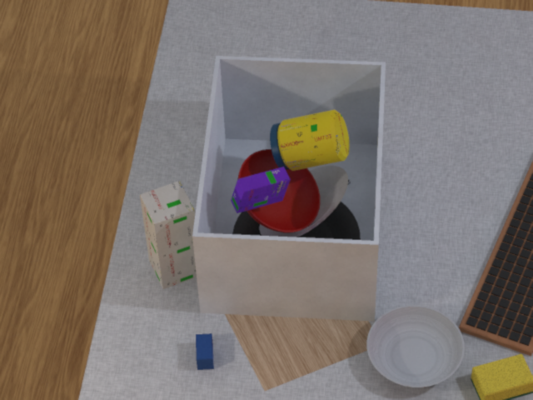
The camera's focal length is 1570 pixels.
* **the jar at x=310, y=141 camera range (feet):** 9
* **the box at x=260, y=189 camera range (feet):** 9
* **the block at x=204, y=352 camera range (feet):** 9
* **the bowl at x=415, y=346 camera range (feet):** 9
